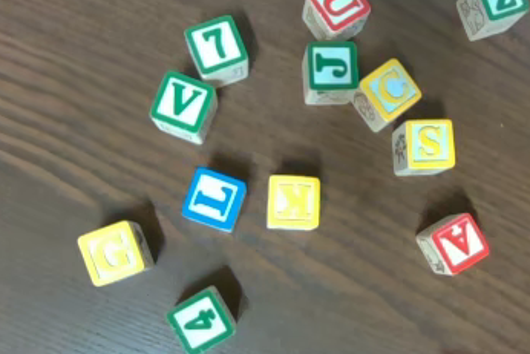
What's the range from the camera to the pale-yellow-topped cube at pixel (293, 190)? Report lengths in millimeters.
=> 294 millimeters
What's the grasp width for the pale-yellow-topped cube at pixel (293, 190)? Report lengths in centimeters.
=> 3.0 centimeters
